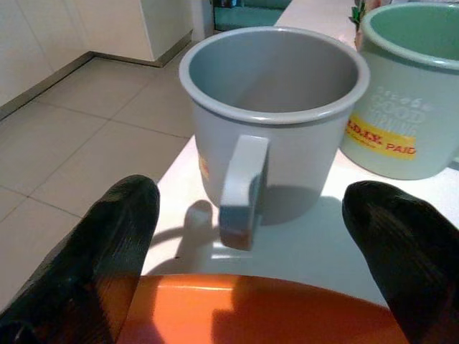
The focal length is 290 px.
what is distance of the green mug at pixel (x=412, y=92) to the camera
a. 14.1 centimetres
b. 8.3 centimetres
a. 14.1 centimetres
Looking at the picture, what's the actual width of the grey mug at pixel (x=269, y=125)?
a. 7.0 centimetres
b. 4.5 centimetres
a. 7.0 centimetres
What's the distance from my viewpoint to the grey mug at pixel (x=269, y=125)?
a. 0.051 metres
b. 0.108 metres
b. 0.108 metres
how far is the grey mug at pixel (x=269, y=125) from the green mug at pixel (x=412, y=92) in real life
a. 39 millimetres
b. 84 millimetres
b. 84 millimetres
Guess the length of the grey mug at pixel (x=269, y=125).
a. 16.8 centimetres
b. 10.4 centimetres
b. 10.4 centimetres
